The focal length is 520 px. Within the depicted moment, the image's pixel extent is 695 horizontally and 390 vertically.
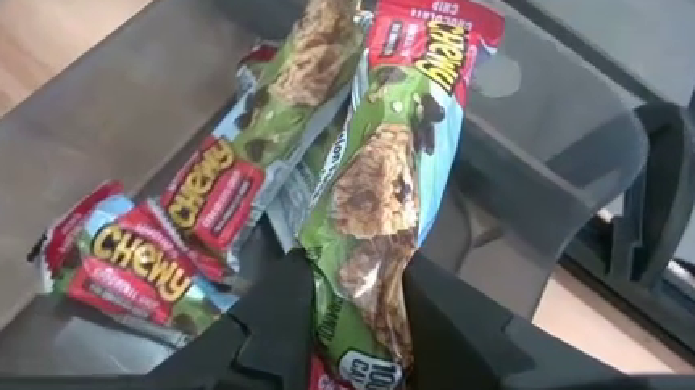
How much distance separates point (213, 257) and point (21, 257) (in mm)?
55

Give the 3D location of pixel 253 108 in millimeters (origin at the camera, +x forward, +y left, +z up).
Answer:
(172, 31, 29)

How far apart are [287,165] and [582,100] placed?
0.10 metres

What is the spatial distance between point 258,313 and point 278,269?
1.9cm

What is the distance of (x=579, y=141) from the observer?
193mm

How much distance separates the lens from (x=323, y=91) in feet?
0.56

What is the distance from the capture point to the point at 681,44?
6.067ft

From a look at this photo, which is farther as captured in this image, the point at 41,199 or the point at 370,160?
the point at 41,199

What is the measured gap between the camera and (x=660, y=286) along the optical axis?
207mm

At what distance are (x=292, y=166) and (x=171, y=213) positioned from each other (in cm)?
4.2

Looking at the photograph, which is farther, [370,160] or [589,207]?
[589,207]

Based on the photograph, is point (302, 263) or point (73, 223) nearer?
point (302, 263)

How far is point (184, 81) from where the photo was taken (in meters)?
0.18

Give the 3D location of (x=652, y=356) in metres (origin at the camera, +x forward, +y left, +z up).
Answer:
(0.213, -0.116, -0.062)

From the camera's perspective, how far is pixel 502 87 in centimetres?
19.3

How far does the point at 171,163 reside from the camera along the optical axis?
0.18 m

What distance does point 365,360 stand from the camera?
9.1 cm

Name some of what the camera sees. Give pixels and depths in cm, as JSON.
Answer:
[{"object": "red-and-green granola bar", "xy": [382, 192], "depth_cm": 9.9}]
